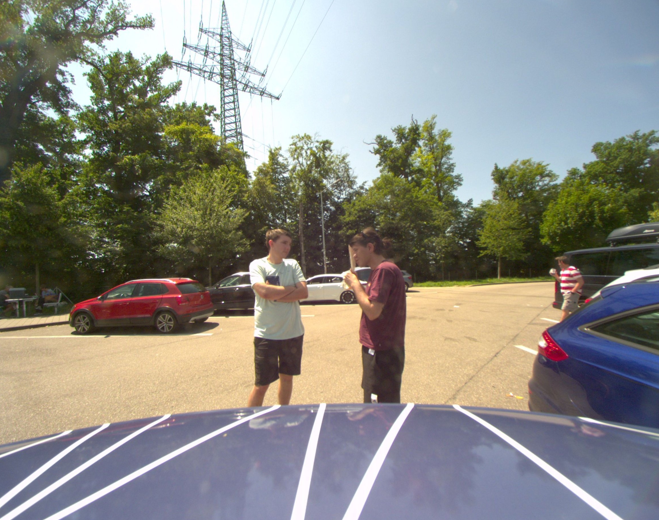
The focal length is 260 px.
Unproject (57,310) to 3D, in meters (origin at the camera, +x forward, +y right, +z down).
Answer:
(12.41, -13.44, 2.52)

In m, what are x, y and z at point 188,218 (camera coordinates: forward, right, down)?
(18.18, -9.89, -2.90)

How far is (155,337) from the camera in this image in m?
6.60

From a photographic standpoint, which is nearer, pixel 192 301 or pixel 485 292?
pixel 192 301

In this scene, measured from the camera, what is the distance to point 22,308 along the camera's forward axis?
9489mm

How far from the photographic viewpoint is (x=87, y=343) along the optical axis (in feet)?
21.3

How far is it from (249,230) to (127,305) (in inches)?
681

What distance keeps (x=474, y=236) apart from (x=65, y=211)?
3816 centimetres

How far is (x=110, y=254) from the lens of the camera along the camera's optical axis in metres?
20.3

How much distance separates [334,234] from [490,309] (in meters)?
22.6

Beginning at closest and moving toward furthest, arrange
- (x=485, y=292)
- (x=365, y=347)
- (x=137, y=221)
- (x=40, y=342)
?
(x=365, y=347) → (x=40, y=342) → (x=485, y=292) → (x=137, y=221)

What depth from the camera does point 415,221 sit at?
30762 millimetres

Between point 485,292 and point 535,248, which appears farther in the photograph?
point 535,248

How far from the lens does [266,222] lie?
25493mm

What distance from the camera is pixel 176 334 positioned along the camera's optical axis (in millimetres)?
7212

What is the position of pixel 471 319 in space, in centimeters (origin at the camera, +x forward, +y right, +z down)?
(823, 448, 190)

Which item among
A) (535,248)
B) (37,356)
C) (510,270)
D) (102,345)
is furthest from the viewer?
(535,248)

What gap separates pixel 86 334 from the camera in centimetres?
678

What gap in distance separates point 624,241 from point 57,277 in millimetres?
28567

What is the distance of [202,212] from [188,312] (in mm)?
11207

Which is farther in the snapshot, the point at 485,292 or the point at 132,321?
the point at 485,292

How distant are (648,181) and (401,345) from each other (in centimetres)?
7150

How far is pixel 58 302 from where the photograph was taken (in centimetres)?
1024
